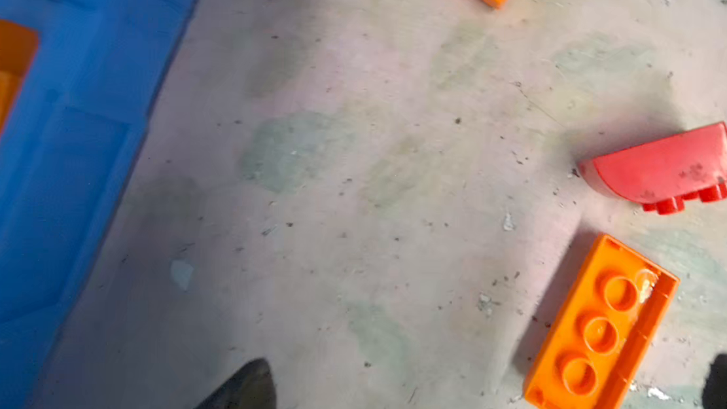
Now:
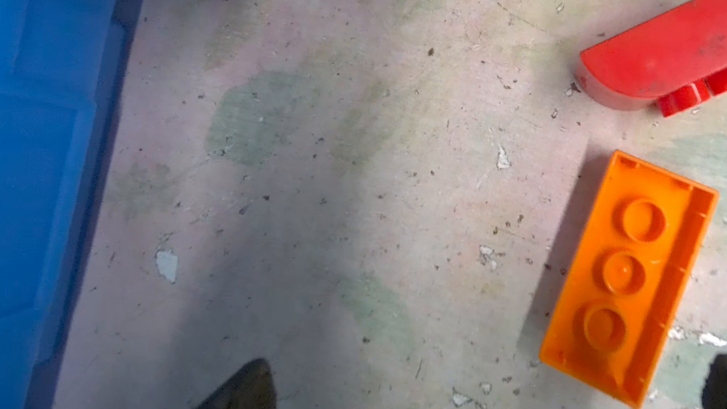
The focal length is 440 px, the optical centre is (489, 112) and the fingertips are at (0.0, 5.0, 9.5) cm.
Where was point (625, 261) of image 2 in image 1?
[601, 324]
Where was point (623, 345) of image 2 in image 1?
[591, 391]
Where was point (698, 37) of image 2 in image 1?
[682, 163]
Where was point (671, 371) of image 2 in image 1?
out of view
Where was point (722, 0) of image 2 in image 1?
[702, 138]
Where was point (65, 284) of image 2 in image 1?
[76, 280]
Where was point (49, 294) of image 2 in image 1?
[72, 292]
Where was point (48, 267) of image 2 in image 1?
[76, 267]
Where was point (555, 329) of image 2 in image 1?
[539, 372]
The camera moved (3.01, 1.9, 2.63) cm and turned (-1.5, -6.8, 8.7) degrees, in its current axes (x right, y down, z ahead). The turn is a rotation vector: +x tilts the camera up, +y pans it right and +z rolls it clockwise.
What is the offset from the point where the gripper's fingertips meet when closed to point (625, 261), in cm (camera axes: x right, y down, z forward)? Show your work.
Same point in image 1: (601, 324)
Lens distortion: small
Corrected for the turn = (601, 324) rotated by (1.5, 6.8, -8.7) degrees = (688, 295)
Parallax in x = 688 - 625 = 63 px
Pixels from centre = 688 - 489 = 199 px
Depth = (focal length * move right - pixels from centre * move ahead) / parallax = (440 * 3.01 - 199 * 2.63) / 63 = (1324.4 - 523.37) / 63 = 801.03 / 63 = 12.7 cm
Right of the camera: about 3.9 cm
Down from the camera: about 4.0 cm
From the fingertips = (right, down, depth) - fingertips = (3.9, 4.0, 12.7) - (0.0, 5.0, 9.5) = (3.9, -1.0, 3.2) cm
Between the fingers? no
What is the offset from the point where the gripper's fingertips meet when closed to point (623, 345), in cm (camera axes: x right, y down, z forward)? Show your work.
Same point in image 1: (591, 391)
Lens distortion: small
Corrected for the turn = (591, 391) rotated by (1.5, 6.8, -8.7) degrees = (687, 363)
Parallax in x = 687 - 623 = 64 px
Pixels from centre = 687 - 489 = 198 px
Depth = (focal length * move right - pixels from centre * move ahead) / parallax = (440 * 3.01 - 198 * 2.63) / 64 = (1324.4 - 520.74) / 64 = 803.66 / 64 = 12.6 cm
Right of the camera: about 3.8 cm
Down from the camera: about 6.2 cm
From the fingertips = (right, down, depth) - fingertips = (3.8, 6.2, 12.6) - (0.0, 5.0, 9.5) = (3.8, 1.2, 3.1) cm
Between the fingers? no
